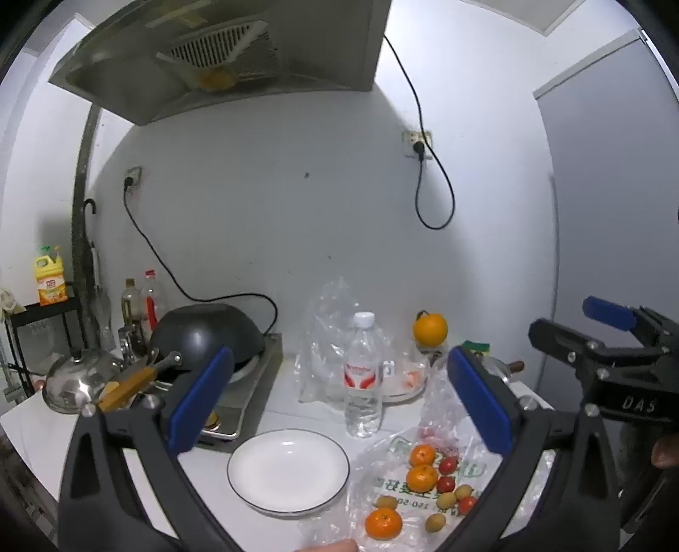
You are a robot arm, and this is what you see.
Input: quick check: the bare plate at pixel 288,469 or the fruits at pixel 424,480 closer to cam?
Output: fruits
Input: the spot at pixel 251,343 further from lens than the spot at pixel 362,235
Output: no
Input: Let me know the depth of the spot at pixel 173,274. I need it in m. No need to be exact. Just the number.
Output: 0.74
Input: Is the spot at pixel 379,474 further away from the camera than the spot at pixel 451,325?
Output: no
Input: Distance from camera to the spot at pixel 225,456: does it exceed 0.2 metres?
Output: yes
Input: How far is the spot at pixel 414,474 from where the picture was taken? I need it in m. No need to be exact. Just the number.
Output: 0.26
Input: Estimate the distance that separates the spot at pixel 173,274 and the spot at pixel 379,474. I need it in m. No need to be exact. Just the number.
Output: 0.81
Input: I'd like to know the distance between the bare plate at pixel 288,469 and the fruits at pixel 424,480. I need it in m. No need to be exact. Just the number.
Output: 0.20
